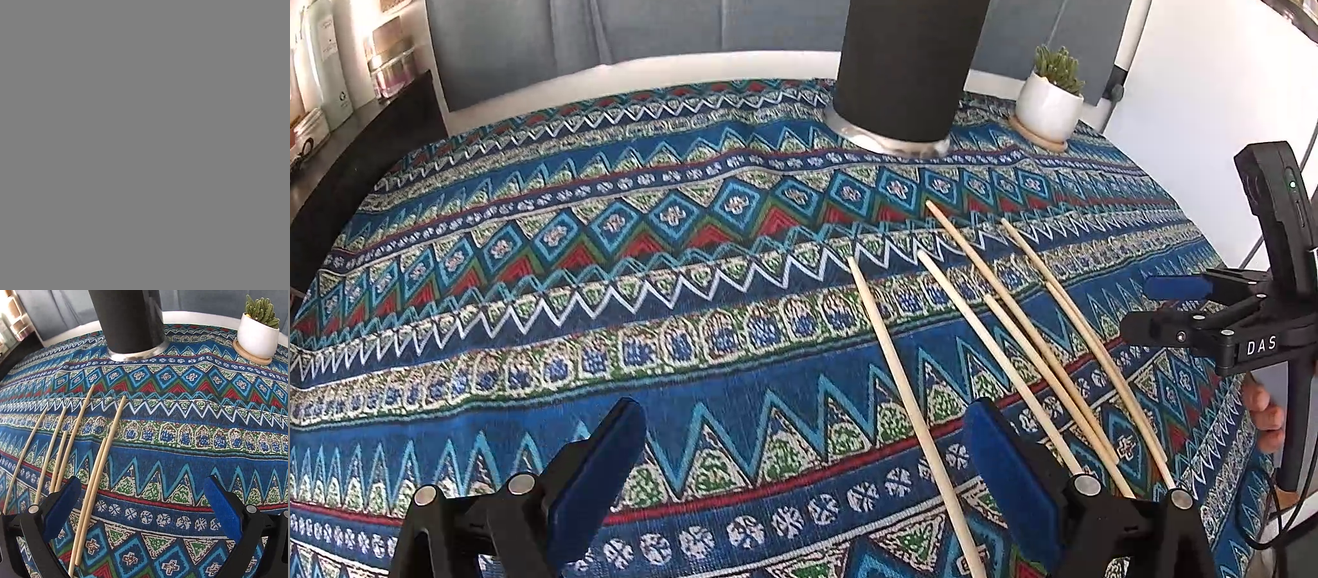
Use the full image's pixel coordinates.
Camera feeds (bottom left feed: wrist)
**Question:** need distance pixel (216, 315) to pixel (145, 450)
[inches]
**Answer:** 17.2 inches

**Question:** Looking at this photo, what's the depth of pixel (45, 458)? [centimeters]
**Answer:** 16.0 centimeters

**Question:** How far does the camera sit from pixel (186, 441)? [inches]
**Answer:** 5.7 inches

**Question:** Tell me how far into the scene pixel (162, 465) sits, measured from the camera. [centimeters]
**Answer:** 13.6 centimeters

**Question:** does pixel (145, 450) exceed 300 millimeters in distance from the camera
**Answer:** no

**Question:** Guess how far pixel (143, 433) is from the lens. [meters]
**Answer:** 0.156 meters

